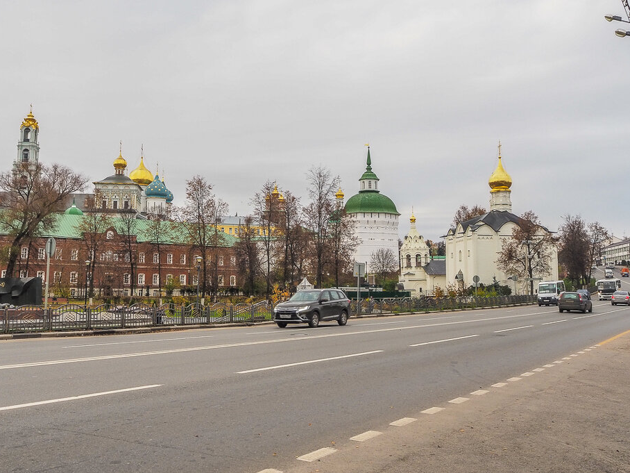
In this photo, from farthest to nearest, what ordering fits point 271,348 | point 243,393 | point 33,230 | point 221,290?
point 221,290 → point 33,230 → point 271,348 → point 243,393

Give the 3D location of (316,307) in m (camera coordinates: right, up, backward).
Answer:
(0.07, -3.04, -24.39)

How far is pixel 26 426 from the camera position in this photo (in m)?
6.01

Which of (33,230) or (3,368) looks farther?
(33,230)

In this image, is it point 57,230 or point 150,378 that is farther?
point 57,230

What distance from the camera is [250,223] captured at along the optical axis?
58.5 metres

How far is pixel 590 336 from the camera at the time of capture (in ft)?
68.2

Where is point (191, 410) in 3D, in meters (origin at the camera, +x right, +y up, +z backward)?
(-1.54, -2.16, -7.05)

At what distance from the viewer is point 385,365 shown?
38.4 ft

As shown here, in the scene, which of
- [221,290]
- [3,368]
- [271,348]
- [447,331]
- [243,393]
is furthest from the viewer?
[221,290]

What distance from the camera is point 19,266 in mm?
58991

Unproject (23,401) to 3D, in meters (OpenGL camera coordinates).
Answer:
(-3.77, -2.13, -7.29)

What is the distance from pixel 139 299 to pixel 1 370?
39.0m

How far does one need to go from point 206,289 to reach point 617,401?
5296cm

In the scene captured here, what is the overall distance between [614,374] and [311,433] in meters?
7.98

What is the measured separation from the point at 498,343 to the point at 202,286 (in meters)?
47.7

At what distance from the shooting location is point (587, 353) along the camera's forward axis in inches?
601

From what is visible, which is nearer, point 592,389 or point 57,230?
point 592,389

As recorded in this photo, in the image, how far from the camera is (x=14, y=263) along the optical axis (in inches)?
1831

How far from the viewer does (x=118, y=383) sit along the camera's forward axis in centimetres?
877

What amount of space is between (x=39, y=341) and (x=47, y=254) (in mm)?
5163

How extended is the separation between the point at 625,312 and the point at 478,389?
123 ft

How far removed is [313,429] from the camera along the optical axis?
6.32 metres
